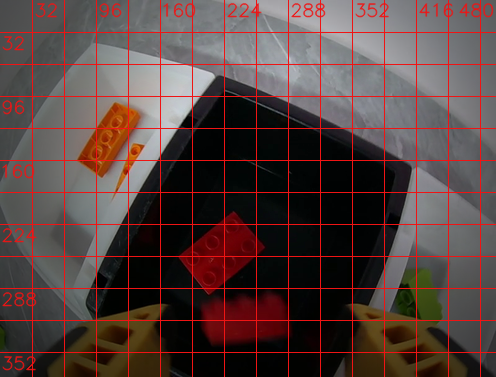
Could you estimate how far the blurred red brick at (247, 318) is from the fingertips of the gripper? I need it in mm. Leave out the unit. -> 57
